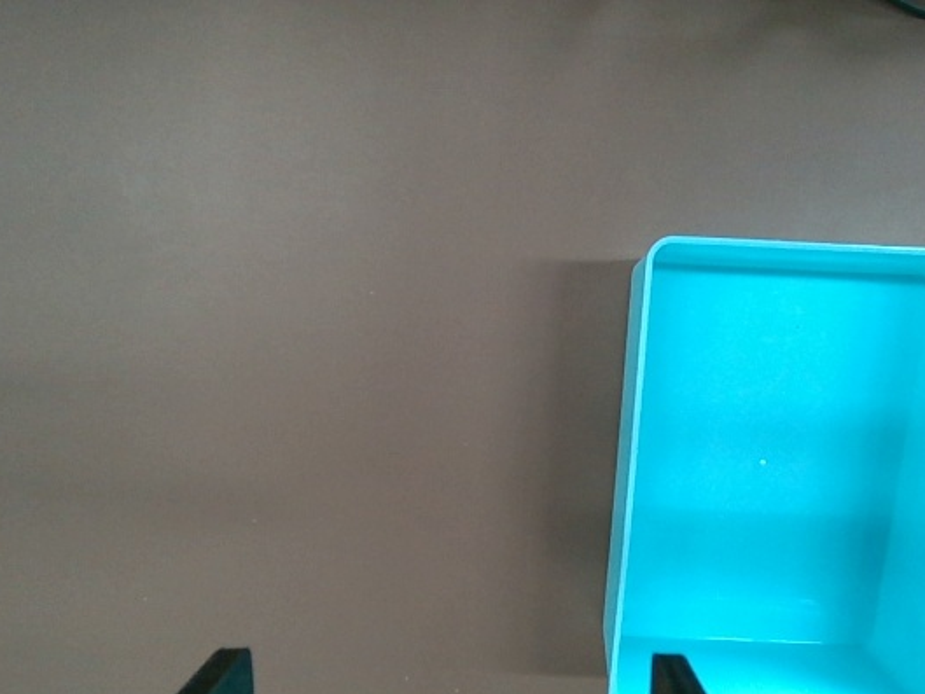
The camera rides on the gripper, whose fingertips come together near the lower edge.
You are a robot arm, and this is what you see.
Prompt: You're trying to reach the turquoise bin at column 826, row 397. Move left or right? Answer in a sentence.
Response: That's right.

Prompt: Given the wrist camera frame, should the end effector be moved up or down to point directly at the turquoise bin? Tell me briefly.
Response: Up, in its own frame.

